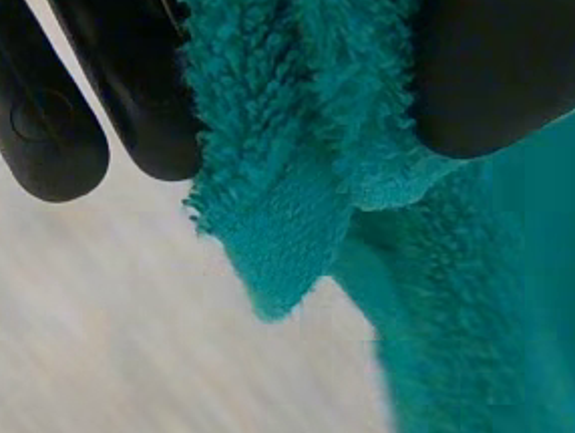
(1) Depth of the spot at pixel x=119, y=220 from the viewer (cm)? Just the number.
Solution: 53.2
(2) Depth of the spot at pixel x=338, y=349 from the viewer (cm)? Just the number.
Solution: 52.9
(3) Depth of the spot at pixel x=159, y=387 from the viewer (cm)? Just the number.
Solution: 53.0
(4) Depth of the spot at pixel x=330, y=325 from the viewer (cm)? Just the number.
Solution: 52.9
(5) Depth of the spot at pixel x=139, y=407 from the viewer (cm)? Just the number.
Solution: 52.9
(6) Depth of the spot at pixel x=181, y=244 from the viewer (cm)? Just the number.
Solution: 53.1
